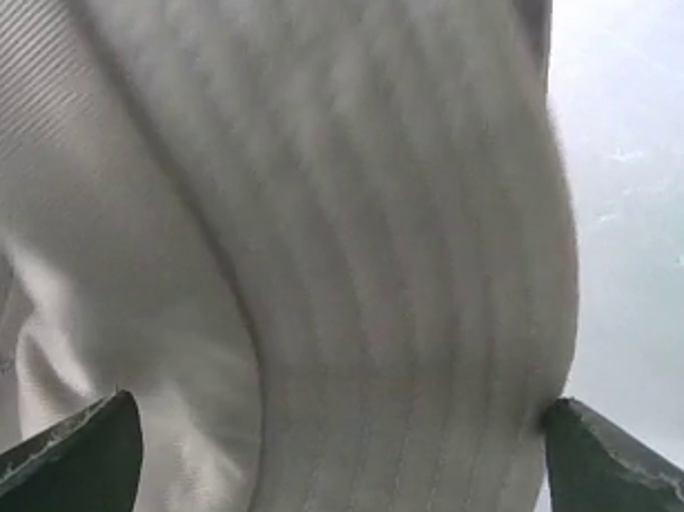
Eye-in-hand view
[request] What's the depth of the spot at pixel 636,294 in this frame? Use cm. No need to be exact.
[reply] 80cm
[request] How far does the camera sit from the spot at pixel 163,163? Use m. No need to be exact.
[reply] 0.13m
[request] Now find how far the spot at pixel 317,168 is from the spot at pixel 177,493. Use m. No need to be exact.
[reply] 0.07m
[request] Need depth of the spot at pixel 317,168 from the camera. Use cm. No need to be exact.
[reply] 14cm
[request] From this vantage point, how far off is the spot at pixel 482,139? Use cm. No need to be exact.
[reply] 14cm
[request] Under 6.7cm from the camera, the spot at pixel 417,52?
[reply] No
